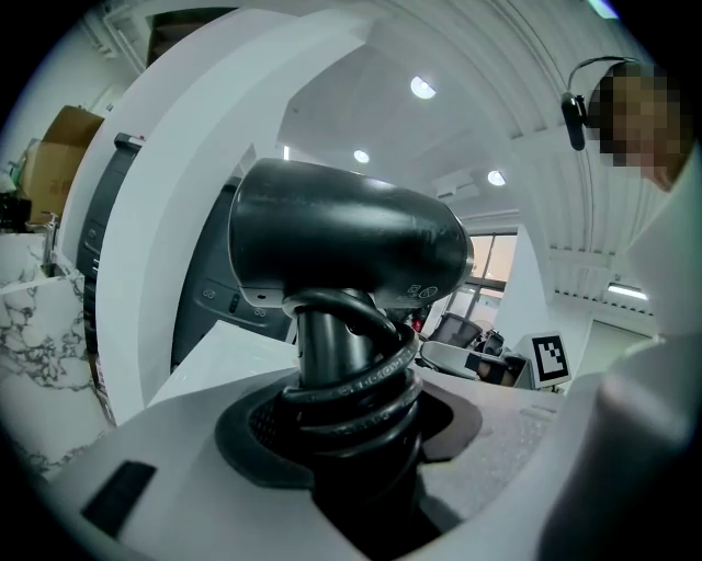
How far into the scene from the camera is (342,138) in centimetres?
418.7

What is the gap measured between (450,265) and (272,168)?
0.111 metres

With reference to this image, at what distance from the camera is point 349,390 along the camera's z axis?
0.061 m

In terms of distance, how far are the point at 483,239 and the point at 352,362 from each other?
675.5 centimetres

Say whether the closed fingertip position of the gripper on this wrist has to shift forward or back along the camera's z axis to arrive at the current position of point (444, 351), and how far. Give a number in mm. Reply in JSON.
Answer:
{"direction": "forward", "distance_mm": 73}

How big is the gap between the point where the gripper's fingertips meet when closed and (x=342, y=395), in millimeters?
51

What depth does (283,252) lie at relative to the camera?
70 mm

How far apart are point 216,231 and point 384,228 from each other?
2.510ft

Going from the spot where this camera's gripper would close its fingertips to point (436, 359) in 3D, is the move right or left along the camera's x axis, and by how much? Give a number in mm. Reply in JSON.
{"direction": "right", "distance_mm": 99}

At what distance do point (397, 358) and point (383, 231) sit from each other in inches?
2.39

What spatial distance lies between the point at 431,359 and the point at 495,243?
6.370 metres

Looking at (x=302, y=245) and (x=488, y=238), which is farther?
(x=488, y=238)

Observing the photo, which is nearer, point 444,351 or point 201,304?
point 444,351

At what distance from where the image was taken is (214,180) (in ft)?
1.349

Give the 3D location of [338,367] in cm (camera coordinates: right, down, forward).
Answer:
(-0.6, 3.9, 7.1)

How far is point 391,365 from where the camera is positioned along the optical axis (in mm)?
69

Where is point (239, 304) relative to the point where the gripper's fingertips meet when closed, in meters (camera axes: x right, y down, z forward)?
(-0.485, 0.043, 0.521)

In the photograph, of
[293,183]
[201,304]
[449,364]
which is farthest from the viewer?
[201,304]

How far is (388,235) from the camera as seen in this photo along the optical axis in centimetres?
7.7

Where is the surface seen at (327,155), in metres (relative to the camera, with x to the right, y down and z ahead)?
(-0.811, -4.433, 4.920)

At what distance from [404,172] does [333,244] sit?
245.29 inches

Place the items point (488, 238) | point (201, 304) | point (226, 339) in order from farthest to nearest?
1. point (488, 238)
2. point (201, 304)
3. point (226, 339)

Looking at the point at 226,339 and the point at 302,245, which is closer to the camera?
the point at 302,245

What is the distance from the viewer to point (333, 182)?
2.78 inches

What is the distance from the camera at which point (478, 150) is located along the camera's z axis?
9.694 ft

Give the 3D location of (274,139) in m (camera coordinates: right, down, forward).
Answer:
(-1.439, -2.702, 2.401)

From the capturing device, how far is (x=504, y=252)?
13.184 feet
